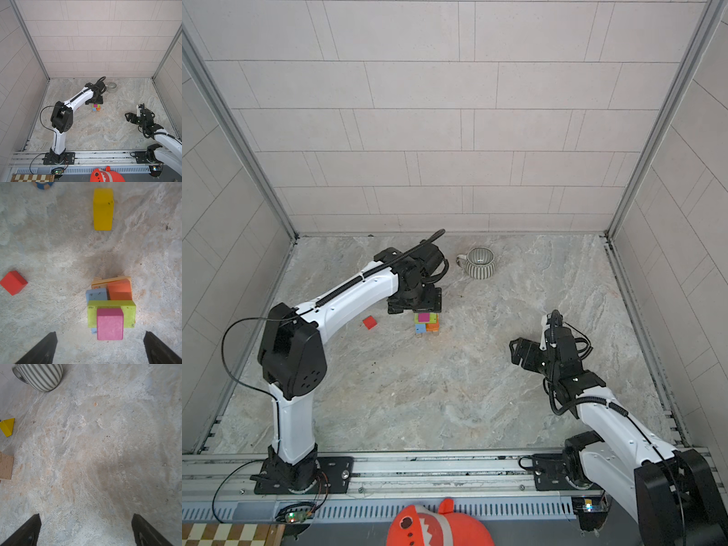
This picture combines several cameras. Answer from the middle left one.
**gripper aperture needed for the magenta block at (109, 323)? No need to be exact.**
3 centimetres

**What's the camera's distance to the magenta block at (109, 323)? No need to be exact.**
11 centimetres

**Distance of the green block at (129, 315) relative to the orange block at (120, 290)? No need to be exact.**
3 centimetres

